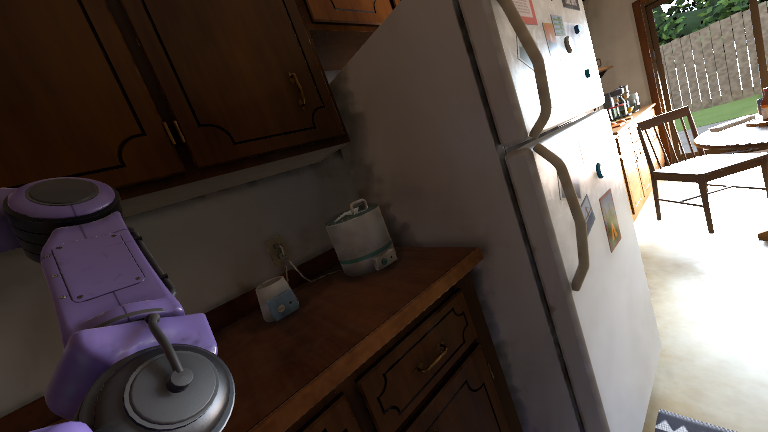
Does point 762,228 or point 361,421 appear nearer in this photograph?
point 361,421

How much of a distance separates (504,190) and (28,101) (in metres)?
1.06

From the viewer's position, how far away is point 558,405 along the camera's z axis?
850 mm

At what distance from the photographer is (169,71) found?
67.6cm

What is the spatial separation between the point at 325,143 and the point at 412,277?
1.750 ft

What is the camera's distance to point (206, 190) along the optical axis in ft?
2.93

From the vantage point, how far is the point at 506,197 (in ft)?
2.37

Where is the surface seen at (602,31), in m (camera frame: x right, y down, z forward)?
(2.913, -2.460, 3.607)

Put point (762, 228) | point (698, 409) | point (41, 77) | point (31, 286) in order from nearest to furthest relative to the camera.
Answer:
point (41, 77), point (31, 286), point (698, 409), point (762, 228)

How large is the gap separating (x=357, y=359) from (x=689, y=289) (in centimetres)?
207.1

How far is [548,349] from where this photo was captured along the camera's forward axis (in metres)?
0.80

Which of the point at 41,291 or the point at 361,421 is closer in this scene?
the point at 361,421

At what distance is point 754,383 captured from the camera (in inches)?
40.26

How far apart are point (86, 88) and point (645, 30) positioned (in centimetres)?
514.4

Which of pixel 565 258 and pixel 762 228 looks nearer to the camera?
pixel 565 258

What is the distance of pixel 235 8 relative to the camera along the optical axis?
2.562 feet

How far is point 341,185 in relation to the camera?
128.4 centimetres

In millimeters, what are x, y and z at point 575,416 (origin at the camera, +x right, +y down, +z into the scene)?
(579, 607, 818)

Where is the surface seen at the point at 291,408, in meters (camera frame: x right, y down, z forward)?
(-0.157, 0.327, 0.460)

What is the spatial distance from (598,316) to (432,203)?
588mm

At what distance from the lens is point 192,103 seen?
69.8 centimetres

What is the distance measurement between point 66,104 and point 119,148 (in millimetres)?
115

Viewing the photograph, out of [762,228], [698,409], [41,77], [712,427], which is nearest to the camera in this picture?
[41,77]
